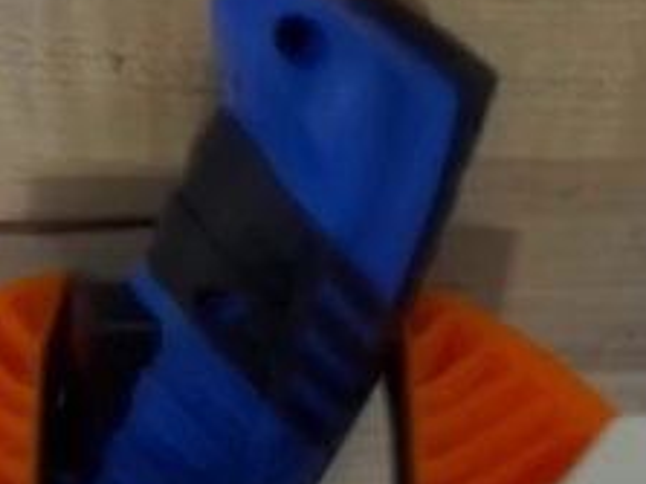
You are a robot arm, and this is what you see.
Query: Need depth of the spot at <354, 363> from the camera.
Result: 161 mm
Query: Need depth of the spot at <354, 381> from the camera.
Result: 163 mm
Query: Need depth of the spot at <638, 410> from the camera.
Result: 219 mm
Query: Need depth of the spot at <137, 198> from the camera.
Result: 181 mm
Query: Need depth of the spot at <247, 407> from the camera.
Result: 162 mm
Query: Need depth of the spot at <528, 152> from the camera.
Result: 187 mm
